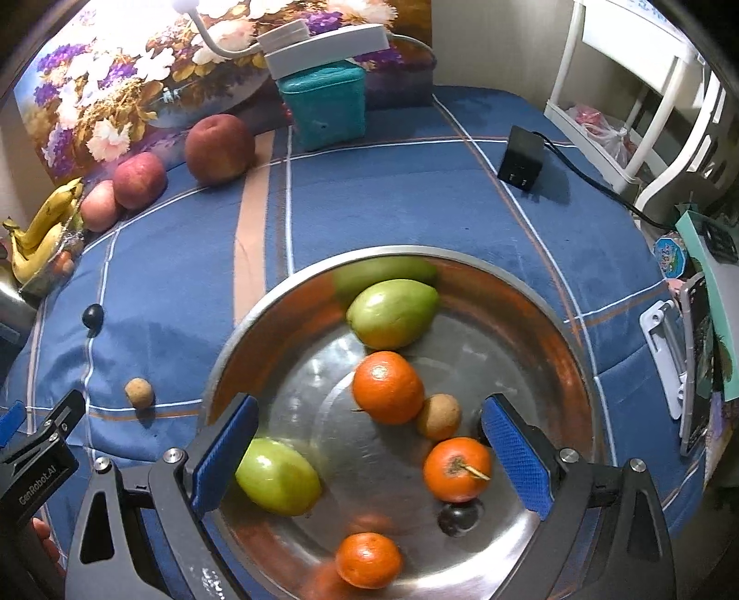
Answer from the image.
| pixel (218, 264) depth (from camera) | 20.3 cm |
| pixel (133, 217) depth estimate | 24.8 cm |
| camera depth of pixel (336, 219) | 21.3 cm |
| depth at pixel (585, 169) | 24.8 cm |
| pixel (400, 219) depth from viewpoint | 21.1 cm |
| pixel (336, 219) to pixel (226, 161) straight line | 13.6 cm |
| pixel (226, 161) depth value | 22.0 cm |
